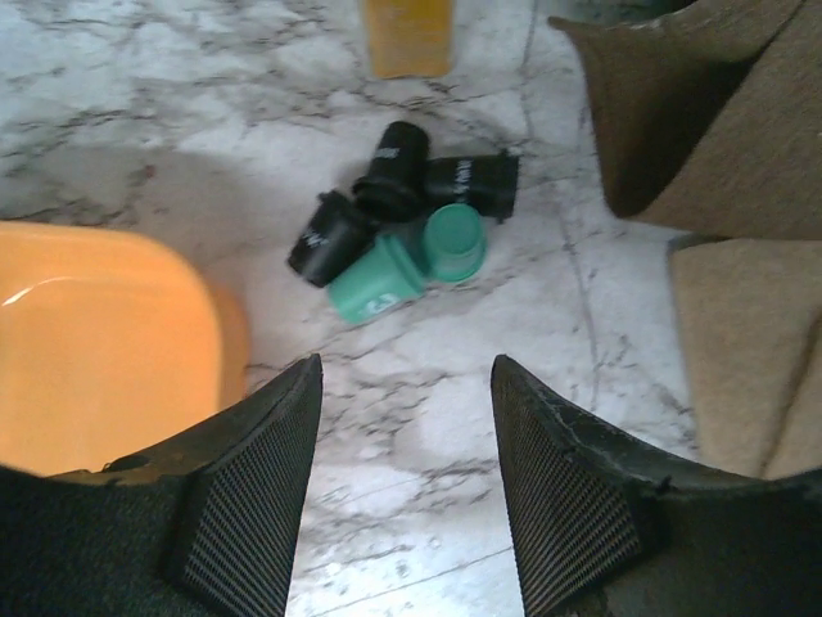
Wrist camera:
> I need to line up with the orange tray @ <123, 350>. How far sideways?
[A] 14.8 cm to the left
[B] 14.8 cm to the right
A
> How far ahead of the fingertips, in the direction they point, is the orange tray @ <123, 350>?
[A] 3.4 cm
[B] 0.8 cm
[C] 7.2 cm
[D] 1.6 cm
C
